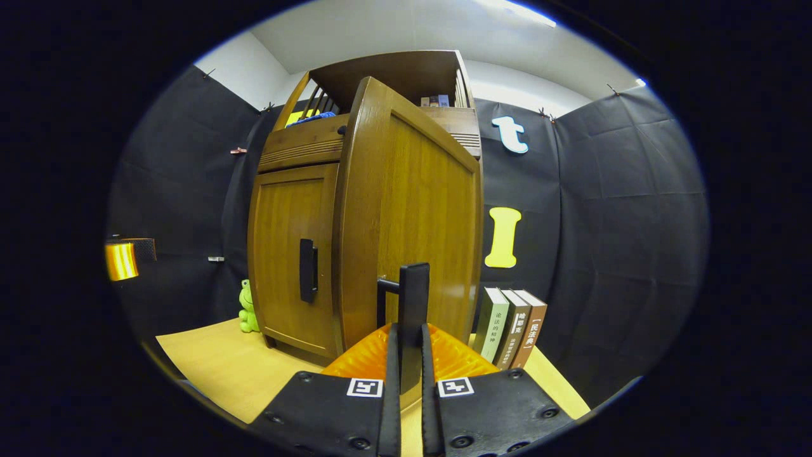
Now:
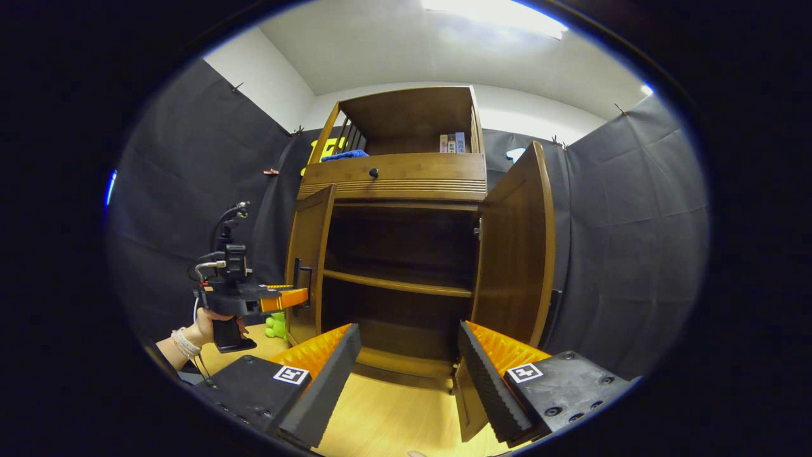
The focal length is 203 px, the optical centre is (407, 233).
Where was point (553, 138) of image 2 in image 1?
[540, 110]
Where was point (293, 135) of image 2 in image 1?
[262, 112]
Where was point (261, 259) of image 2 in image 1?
[233, 245]
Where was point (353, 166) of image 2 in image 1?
[319, 127]
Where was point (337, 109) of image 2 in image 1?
[307, 77]
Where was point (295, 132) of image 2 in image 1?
[265, 109]
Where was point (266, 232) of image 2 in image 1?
[236, 216]
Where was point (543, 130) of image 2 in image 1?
[530, 102]
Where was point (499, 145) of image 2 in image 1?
[484, 113]
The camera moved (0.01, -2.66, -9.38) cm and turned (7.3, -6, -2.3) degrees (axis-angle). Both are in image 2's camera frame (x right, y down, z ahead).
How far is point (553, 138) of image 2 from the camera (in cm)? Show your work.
In image 1: (540, 110)
Lens distortion: too large to triangulate
Depth ≈ 98.7 cm
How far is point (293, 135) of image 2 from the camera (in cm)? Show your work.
In image 1: (262, 112)
Lens distortion: too large to triangulate
Depth ≈ 123.1 cm
